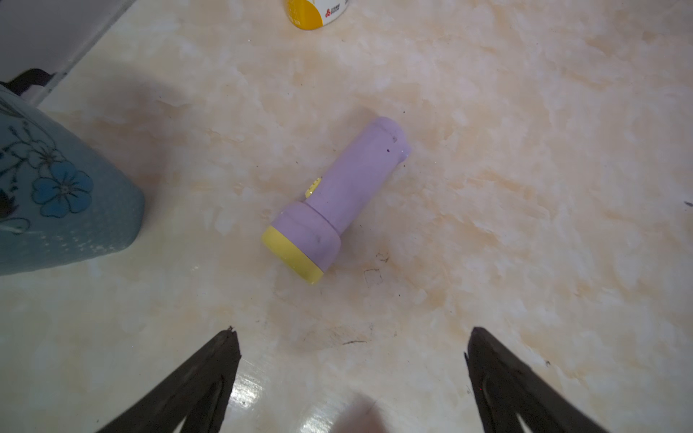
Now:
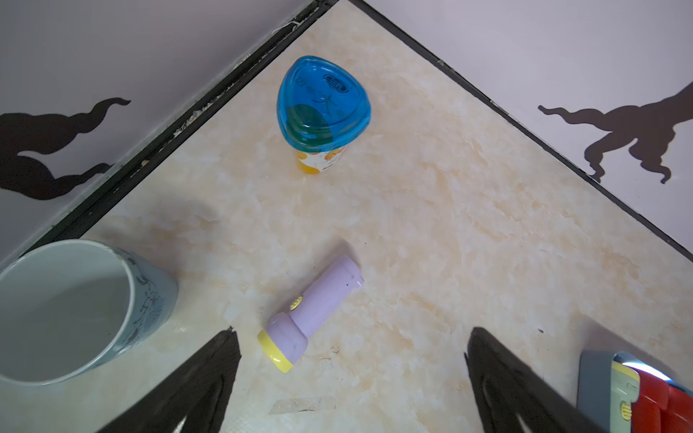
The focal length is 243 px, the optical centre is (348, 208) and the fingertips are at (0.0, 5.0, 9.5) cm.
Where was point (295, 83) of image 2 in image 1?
out of view
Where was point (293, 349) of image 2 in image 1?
[318, 244]
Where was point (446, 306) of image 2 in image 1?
[538, 184]
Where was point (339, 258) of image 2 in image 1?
[369, 121]
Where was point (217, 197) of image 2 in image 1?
[183, 74]
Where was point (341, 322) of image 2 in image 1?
[386, 219]
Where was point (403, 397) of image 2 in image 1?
[495, 312]
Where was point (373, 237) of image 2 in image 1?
[414, 103]
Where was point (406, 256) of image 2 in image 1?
[466, 123]
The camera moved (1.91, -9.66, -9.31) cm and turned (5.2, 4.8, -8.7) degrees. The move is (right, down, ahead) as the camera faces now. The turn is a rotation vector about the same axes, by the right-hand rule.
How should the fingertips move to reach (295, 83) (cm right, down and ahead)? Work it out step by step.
Match in image 1: out of view, so can't triangulate
Depth by eye: about 23.7 cm
Right of the camera: about -5.2 cm
Down from the camera: about -11.4 cm
Offset = (right, down, depth) - fingertips = (-5.2, -11.4, 23.7) - (0.0, 5.0, 9.5) = (-5.2, -16.4, 14.2) cm
Between the fingers? no
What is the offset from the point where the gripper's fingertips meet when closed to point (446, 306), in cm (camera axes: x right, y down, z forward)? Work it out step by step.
Match in image 1: (538, 184)
Lens distortion: small, but non-square pixels can throw off triangulation
Depth by eye: about 31.8 cm
Right of the camera: about 12.8 cm
Down from the camera: about 12.0 cm
Offset = (right, down, depth) - fingertips = (12.8, 12.0, 31.8) - (0.0, 5.0, 9.5) = (12.8, 7.0, 22.3) cm
Between the fingers? no
